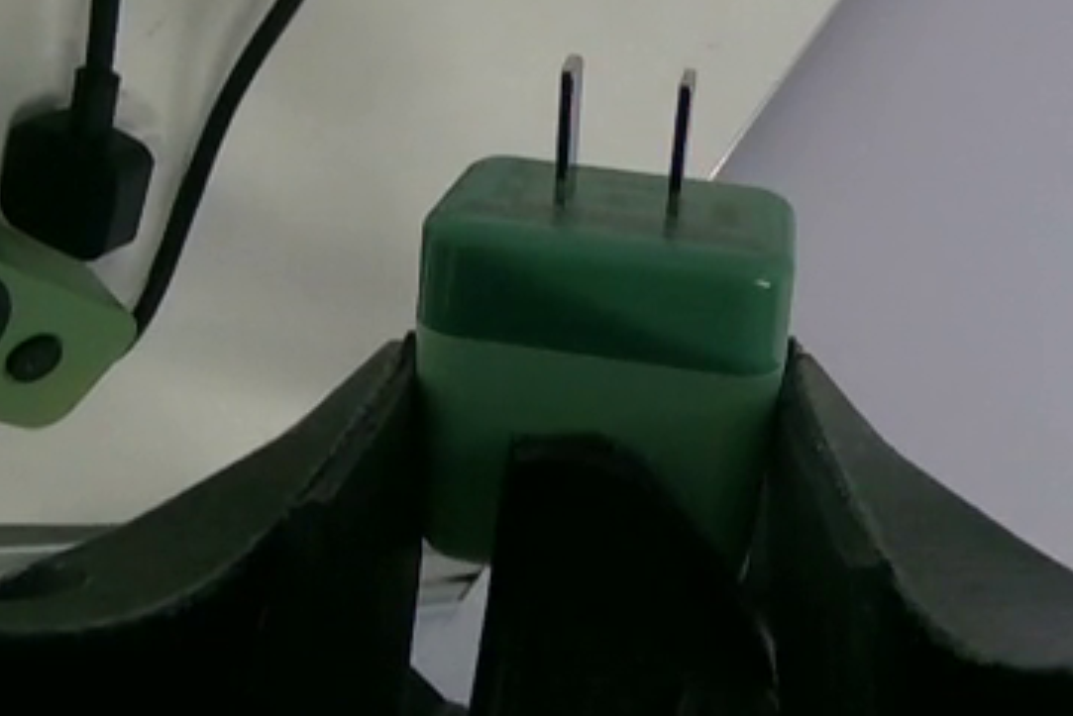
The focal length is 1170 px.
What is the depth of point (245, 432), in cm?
50.4
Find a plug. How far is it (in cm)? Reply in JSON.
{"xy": [607, 304], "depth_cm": 12.4}
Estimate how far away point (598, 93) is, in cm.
59.0
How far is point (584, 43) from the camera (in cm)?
54.9
